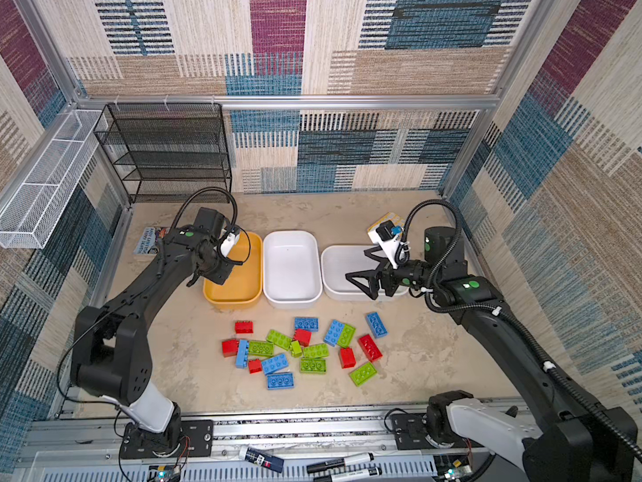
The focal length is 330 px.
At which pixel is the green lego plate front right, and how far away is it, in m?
(364, 373), 0.830 m
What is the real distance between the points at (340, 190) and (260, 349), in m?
0.69
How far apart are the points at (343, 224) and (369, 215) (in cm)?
11.3
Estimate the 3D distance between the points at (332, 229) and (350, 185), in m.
0.24
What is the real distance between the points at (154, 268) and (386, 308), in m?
0.67
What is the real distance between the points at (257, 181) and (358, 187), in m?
0.39
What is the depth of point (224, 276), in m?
0.79
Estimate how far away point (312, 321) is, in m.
0.91
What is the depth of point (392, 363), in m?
0.86
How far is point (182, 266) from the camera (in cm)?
58.8
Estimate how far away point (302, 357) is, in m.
0.86
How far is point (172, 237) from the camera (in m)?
0.63
